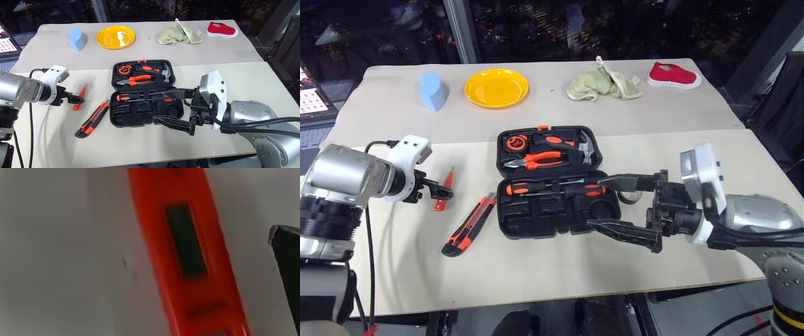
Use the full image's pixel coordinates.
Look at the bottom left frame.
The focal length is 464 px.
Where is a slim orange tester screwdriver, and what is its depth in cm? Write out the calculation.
Location: (176, 218)
Edges: (133, 192), (204, 172)
Size in pixels = √((204 - 133)² + (192 - 172)²) = 74 px
Actual size ≈ 1.6 cm
Distance = focal length × actual size / size in pixels = 464 × 1.6 / 74 = 10.0 cm
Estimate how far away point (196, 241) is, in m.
0.098
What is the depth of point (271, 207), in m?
0.103
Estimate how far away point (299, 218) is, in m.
0.104
